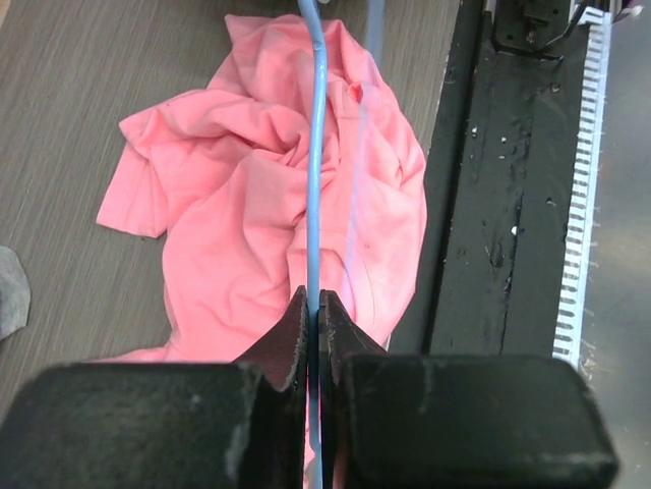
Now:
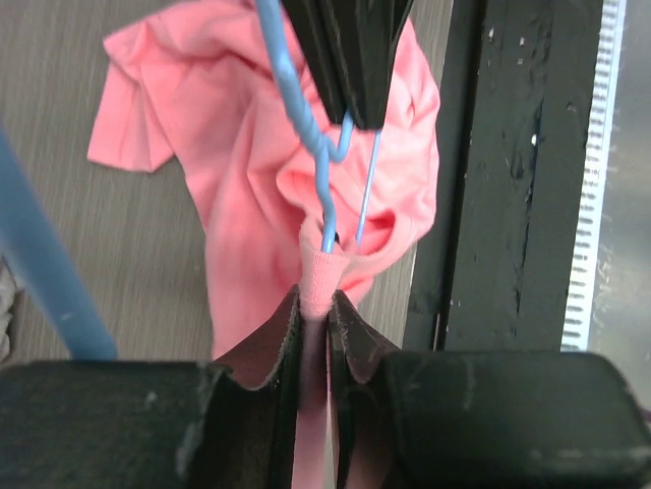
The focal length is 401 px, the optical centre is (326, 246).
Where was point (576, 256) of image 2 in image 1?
[556, 349]
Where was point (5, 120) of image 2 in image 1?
[24, 180]
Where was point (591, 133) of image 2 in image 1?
[571, 228]
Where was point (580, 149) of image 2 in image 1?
[560, 242]
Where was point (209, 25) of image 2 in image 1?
[210, 111]
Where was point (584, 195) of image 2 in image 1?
[564, 287]
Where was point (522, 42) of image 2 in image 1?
[503, 139]
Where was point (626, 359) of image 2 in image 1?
hidden
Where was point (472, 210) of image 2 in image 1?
[450, 294]
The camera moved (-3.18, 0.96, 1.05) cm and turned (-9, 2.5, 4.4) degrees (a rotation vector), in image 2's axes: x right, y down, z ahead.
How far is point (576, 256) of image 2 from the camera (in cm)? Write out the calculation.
In image 1: (556, 349)
Lens distortion: small
Corrected for the turn = (556, 349) rotated by (9, -2.5, -4.4) degrees = (533, 266)
Disparity in x = 533 - 576 = -43 px
Pixels from centre = 533 - 326 = 207 px
Depth = (focal length × move right - pixels from centre × move ahead) / disparity = (401 × (-3.18) - 207 × 1.05) / (-43) = (-1275.18 - 217.35) / (-43) = -1492.53 / (-43) = 34.7 cm
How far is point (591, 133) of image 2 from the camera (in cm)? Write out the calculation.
In image 1: (571, 228)
Lens distortion: small
Corrected for the turn = (571, 228) rotated by (9, -2.5, -4.4) degrees = (548, 147)
Disparity in x = 548 - 591 = -43 px
Pixels from centre = 548 - 326 = 222 px
Depth = (focal length × move right - pixels from centre × move ahead) / disparity = (401 × (-3.18) - 222 × 1.05) / (-43) = (-1275.18 - 233.1) / (-43) = -1508.28 / (-43) = 35.1 cm
